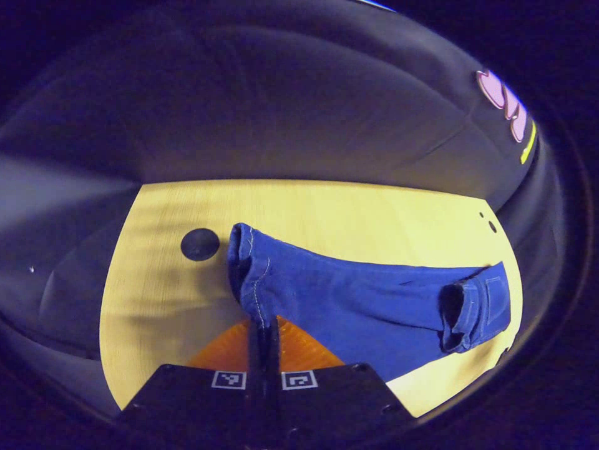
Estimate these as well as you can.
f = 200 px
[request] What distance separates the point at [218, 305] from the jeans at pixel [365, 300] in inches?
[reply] 6.8 inches
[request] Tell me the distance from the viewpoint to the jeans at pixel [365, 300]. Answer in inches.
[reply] The jeans at pixel [365, 300] sits about 8.6 inches away.
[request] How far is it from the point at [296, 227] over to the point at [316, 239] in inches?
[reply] Around 1.3 inches.
